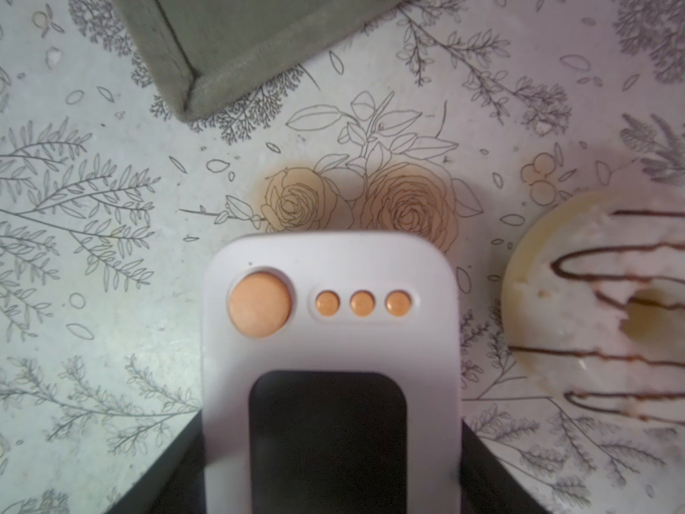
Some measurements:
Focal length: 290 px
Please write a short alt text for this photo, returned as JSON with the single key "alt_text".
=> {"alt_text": "A white-iced doughnut with dark drizzle and a green object with a raised edge on a surface printed with plants, with a white device with orange round parts in the foreground."}
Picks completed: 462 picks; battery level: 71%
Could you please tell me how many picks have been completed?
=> 462 picks have been completed.
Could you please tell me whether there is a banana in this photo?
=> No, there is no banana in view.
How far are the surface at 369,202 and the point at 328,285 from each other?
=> About 0.052 metres
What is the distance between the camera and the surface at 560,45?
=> About 0.109 metres
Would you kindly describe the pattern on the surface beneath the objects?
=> It has fine dark line drawings of roses, leaves and branching sprigs on a pale background.
